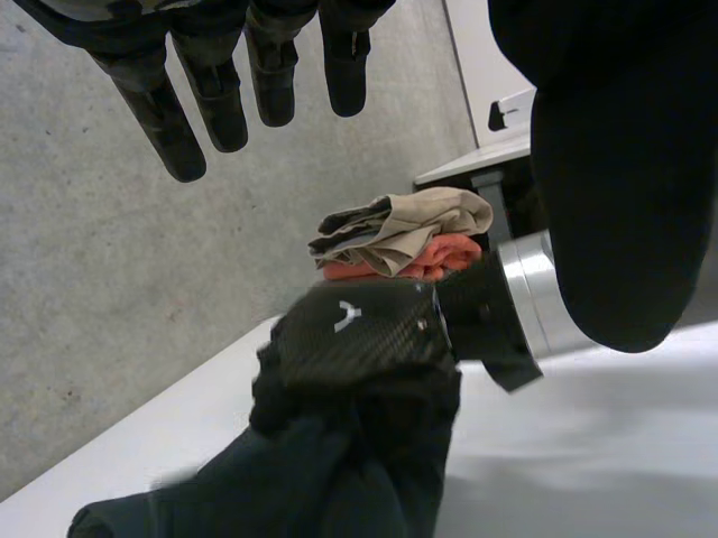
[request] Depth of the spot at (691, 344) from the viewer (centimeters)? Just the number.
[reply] 42
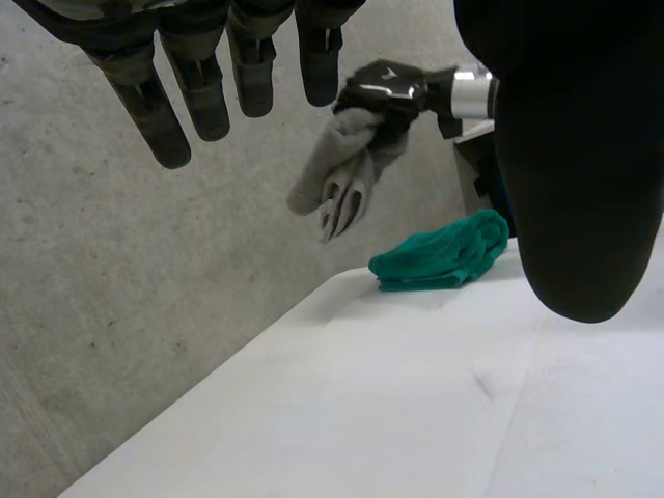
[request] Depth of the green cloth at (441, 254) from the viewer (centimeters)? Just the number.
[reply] 63
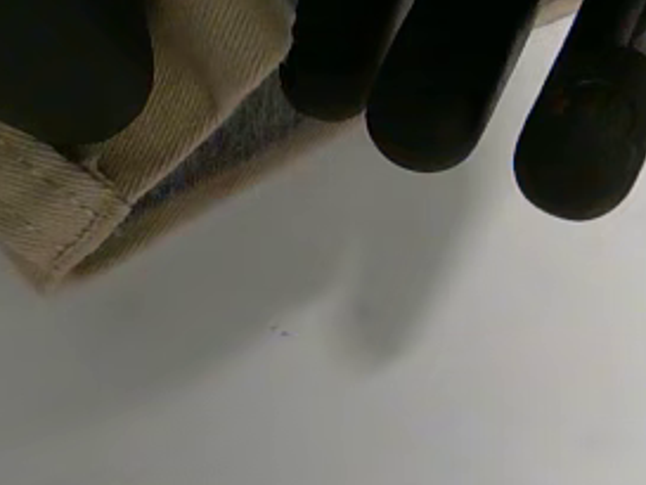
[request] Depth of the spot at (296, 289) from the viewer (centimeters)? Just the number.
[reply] 15
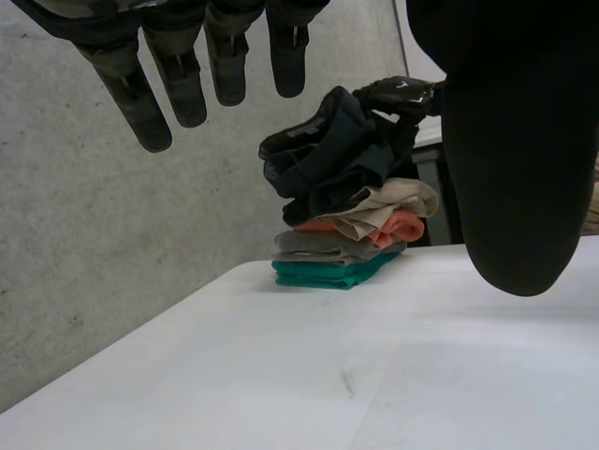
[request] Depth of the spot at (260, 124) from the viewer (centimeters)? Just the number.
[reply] 115
